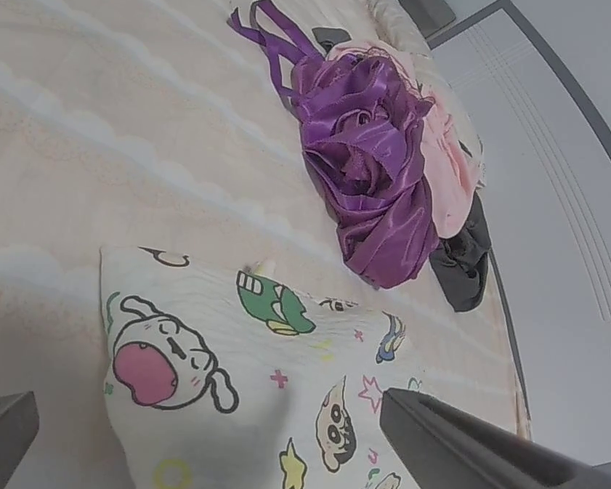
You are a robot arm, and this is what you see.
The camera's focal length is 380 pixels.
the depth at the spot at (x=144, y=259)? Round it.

roughly 0.16 meters

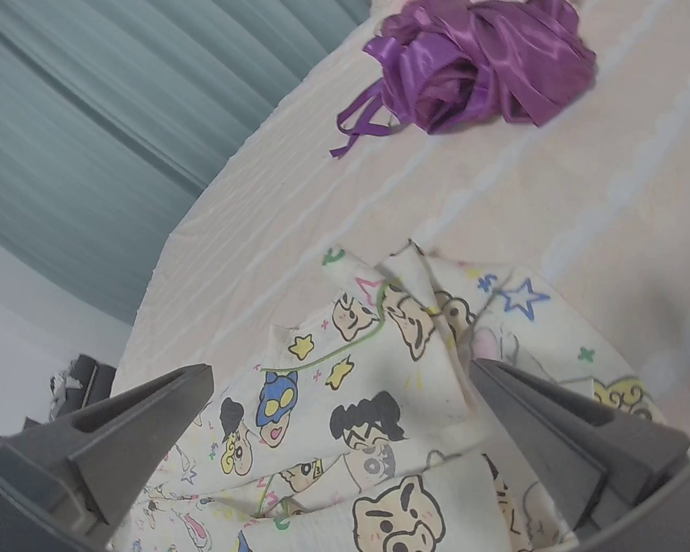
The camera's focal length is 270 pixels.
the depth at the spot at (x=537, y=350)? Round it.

roughly 0.12 meters

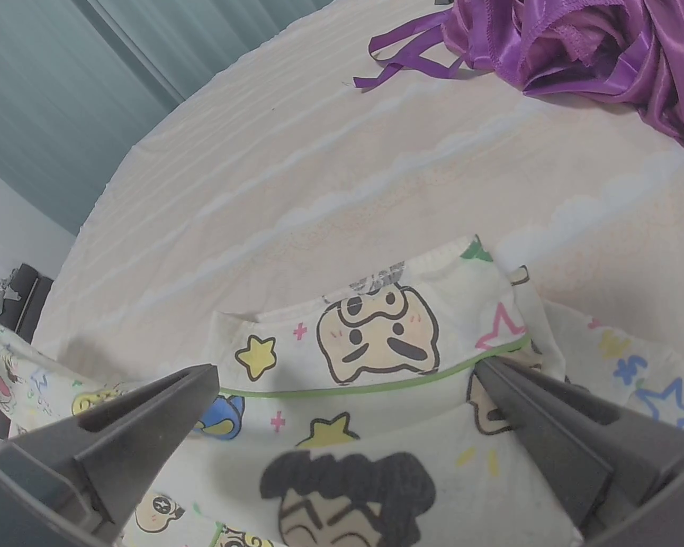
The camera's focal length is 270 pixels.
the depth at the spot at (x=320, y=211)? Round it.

roughly 0.17 meters

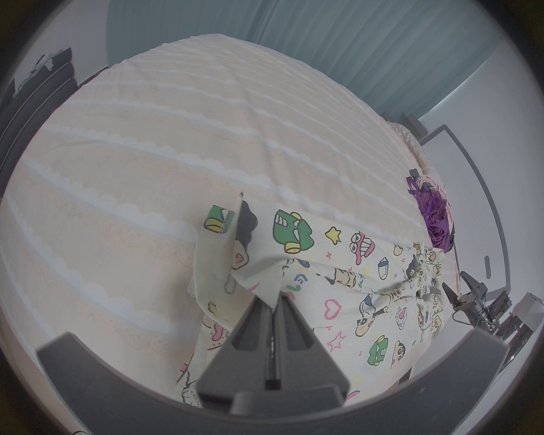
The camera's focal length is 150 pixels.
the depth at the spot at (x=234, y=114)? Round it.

roughly 0.19 meters

